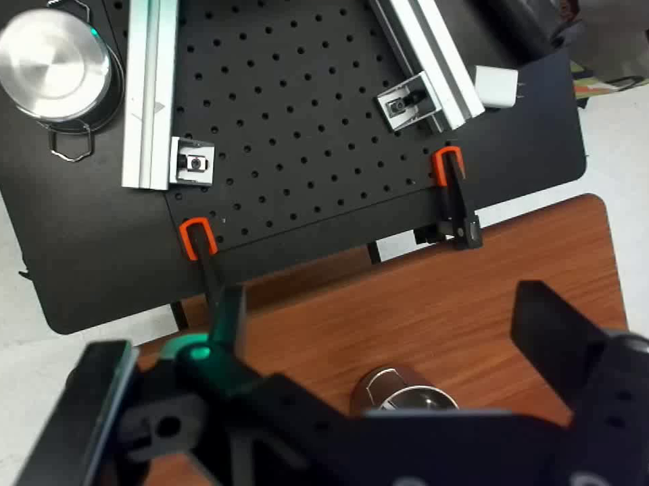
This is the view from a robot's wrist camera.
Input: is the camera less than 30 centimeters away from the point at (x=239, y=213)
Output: No
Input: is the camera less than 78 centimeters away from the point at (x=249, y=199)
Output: Yes
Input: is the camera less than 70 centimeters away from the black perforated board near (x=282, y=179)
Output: Yes
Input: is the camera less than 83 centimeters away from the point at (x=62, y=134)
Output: Yes
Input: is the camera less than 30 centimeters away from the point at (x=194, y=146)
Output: No
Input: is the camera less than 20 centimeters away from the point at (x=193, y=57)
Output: No
